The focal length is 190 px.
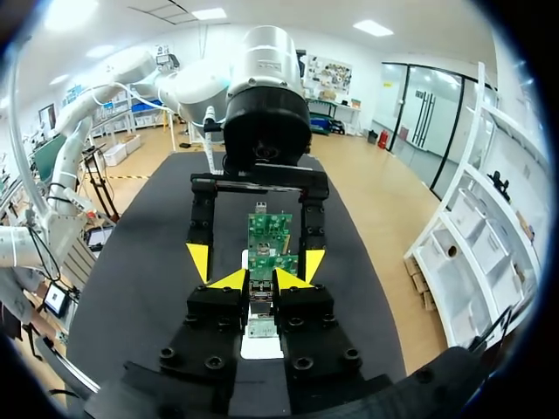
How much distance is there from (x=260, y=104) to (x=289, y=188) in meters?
0.089

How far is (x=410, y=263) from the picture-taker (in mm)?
1172

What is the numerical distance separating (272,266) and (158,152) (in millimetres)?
3089

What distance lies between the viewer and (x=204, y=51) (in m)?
2.840

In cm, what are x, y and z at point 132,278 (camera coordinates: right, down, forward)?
(-29.1, 15.8, 29.2)

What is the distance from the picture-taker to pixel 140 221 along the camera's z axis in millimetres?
426

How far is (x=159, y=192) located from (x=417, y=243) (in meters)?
1.735

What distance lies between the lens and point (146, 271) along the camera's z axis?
314 millimetres

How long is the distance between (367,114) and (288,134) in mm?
5229

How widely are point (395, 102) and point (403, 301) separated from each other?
4.394 meters

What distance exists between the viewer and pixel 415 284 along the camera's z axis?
3.402ft

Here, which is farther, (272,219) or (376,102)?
(376,102)

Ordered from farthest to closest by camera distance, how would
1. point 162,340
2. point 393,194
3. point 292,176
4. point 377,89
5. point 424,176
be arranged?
point 377,89 → point 424,176 → point 393,194 → point 162,340 → point 292,176

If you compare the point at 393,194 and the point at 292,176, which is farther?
the point at 393,194

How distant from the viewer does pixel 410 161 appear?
3.046m

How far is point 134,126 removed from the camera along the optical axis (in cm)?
365.6

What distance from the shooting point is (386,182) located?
232.2cm

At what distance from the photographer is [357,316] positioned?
274 mm

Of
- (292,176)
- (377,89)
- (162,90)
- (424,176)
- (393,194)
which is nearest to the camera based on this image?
(292,176)

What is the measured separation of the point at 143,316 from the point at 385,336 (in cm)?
45.6

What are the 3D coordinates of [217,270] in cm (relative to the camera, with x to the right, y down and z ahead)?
(-10.3, 13.3, 34.6)

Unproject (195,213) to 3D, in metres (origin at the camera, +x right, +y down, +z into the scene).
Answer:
(-0.068, 0.009, 0.162)
